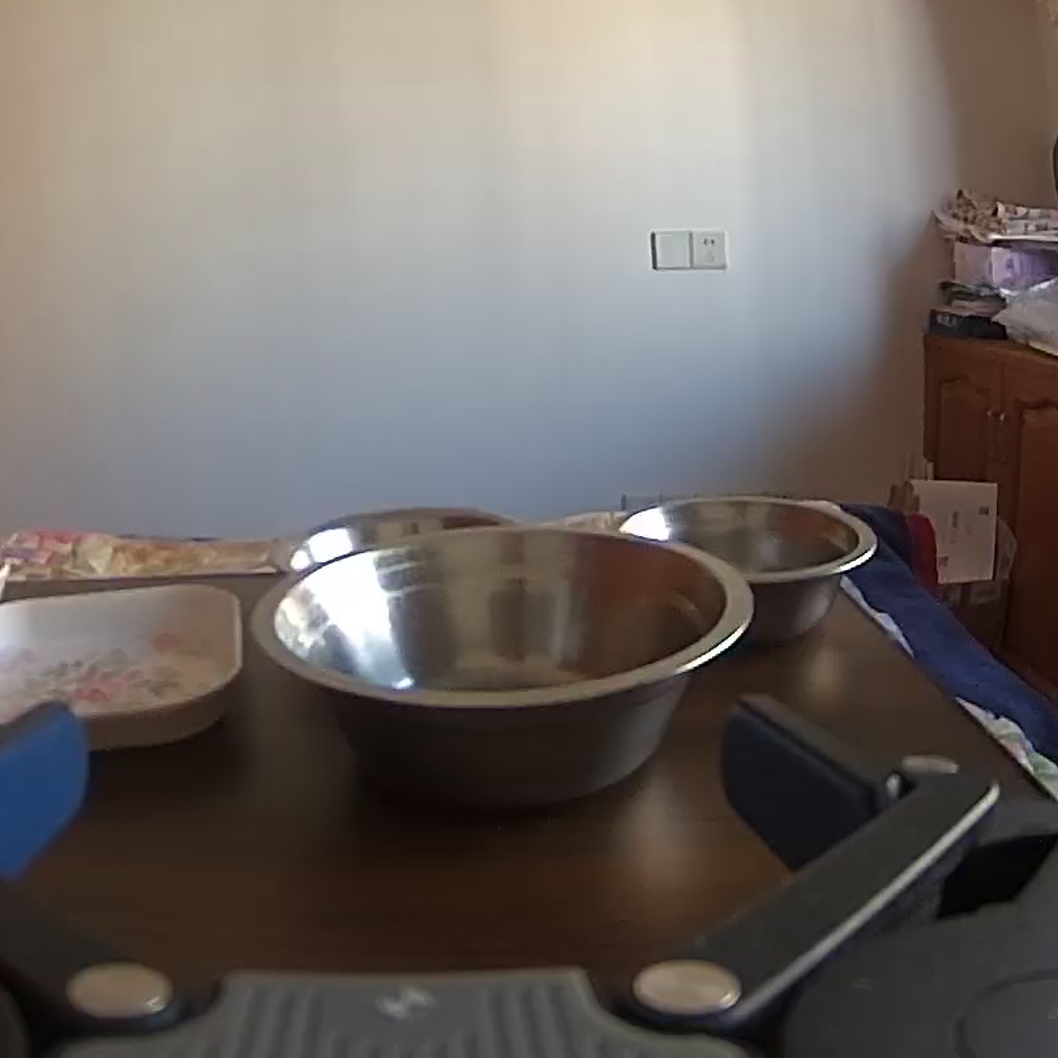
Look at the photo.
1. How wide must the gripper open to fit around the large steel bowl at pixel (501, 658)? Reply in plain English.
It's about 5.0 inches across.
2. How far is the large steel bowl at pixel (501, 658) from where the picture was taken? Reply in plain English.
15.3 inches, roughly.
